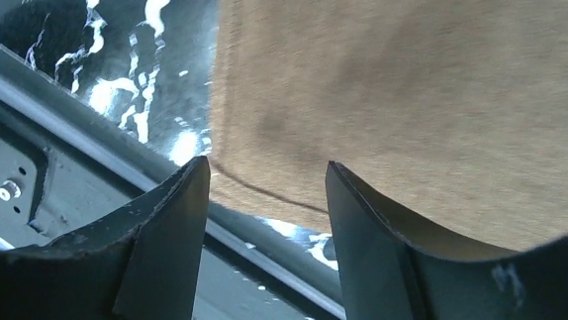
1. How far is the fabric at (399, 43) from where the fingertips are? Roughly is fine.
Looks like 3in.
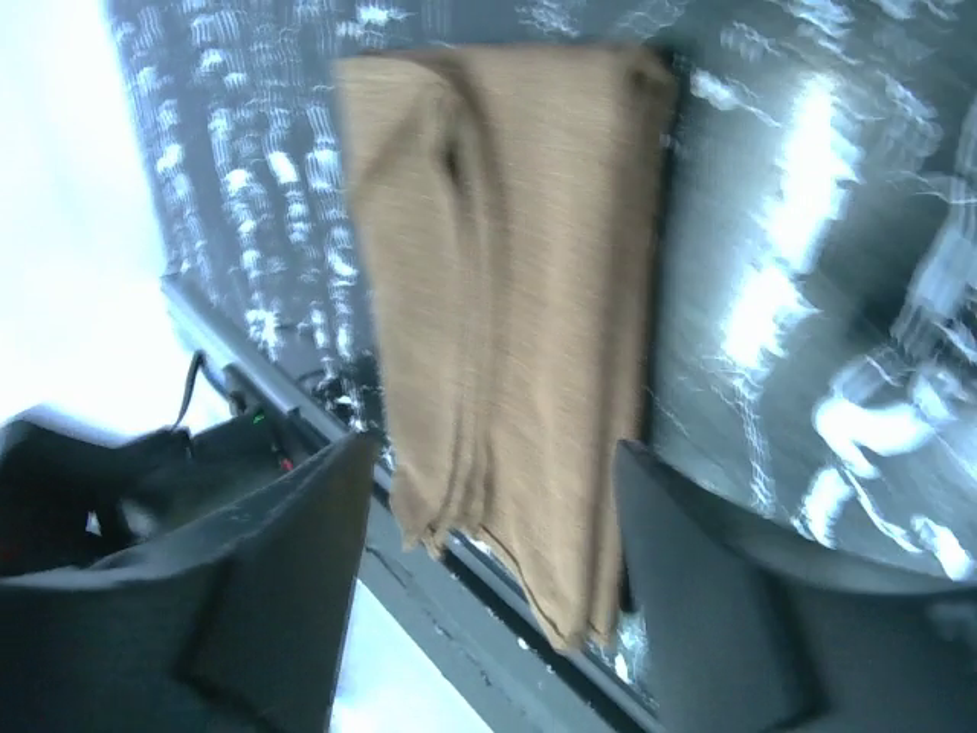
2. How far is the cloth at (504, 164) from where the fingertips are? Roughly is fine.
Looks like 4in.
